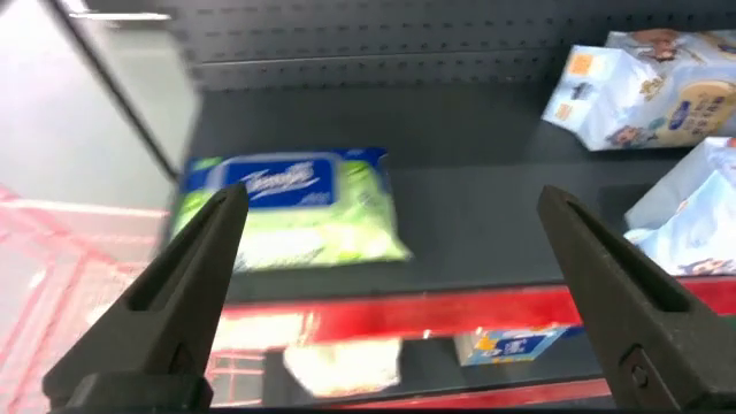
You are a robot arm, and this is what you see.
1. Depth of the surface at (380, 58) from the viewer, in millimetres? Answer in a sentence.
The estimated depth of the surface at (380, 58) from the camera is 457 mm.
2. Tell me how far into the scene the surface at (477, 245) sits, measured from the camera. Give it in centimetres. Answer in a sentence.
Looking through the camera, the surface at (477, 245) is about 34.4 cm away.
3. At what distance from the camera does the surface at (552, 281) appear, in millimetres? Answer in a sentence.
Looking through the camera, the surface at (552, 281) is about 323 mm away.
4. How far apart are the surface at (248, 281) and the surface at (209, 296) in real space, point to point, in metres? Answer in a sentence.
The actual distance between the surface at (248, 281) and the surface at (209, 296) is close to 0.228 m.
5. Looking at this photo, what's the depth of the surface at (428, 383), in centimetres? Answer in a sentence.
The surface at (428, 383) has a depth from the camera of 63.8 cm.
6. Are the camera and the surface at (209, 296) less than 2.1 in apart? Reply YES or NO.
NO
